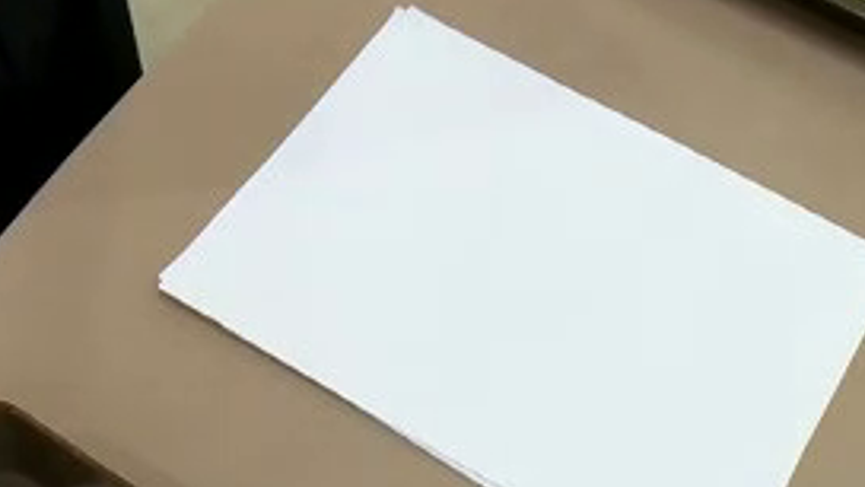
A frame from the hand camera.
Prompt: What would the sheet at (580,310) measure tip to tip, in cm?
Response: 29.3

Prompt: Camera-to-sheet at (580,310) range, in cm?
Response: 53.6

